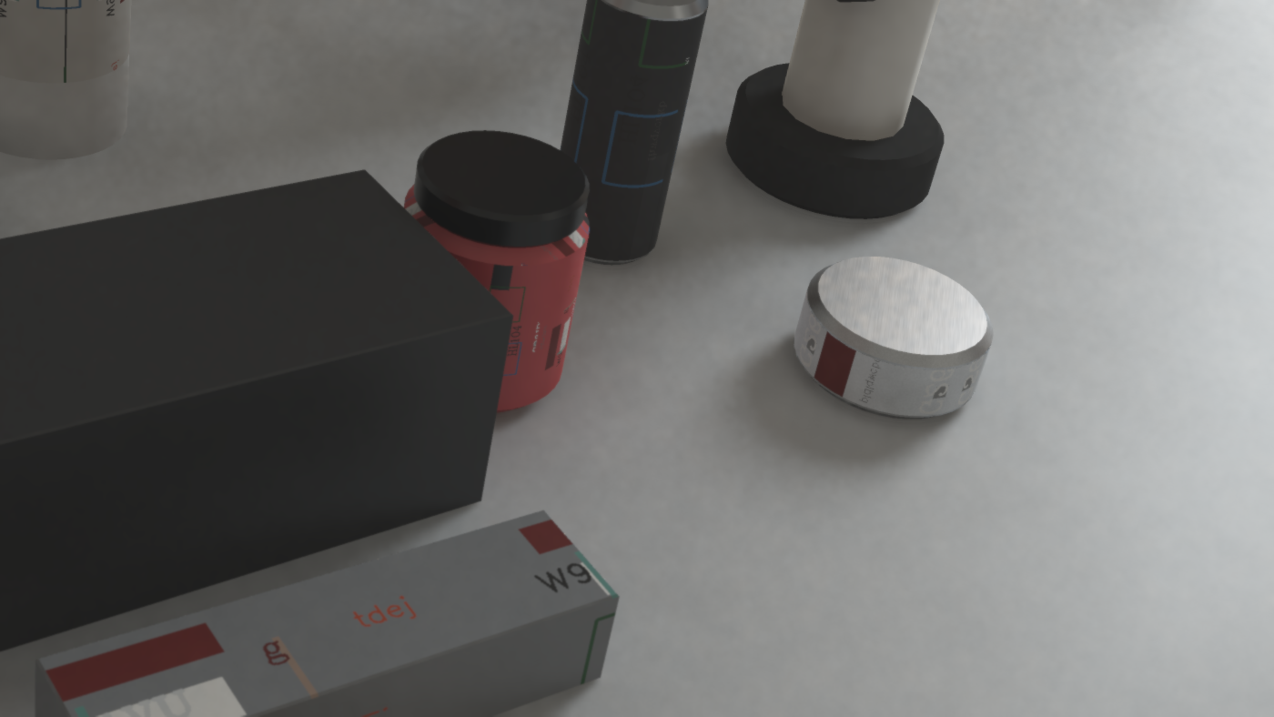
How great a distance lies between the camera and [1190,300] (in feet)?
3.222

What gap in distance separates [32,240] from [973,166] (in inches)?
21.70

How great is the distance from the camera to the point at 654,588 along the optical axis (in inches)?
28.73

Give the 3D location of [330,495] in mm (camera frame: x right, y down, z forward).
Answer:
(-110, 49, 698)

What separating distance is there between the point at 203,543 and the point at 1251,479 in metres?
0.464

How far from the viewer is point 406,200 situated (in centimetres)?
77.5

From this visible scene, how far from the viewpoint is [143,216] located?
710 millimetres

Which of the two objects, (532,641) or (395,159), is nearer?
(532,641)

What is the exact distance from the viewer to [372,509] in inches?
28.19

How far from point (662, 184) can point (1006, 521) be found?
0.734 ft

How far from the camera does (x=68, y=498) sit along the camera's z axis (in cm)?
62.3

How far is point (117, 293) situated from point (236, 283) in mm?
41

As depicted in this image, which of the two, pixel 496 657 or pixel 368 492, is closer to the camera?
pixel 496 657

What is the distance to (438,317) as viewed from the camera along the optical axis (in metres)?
0.691

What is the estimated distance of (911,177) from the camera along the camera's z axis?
98.3 centimetres

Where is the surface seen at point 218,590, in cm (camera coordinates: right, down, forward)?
(-14.8, 8.2, 68.7)

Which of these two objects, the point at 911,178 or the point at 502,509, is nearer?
the point at 502,509
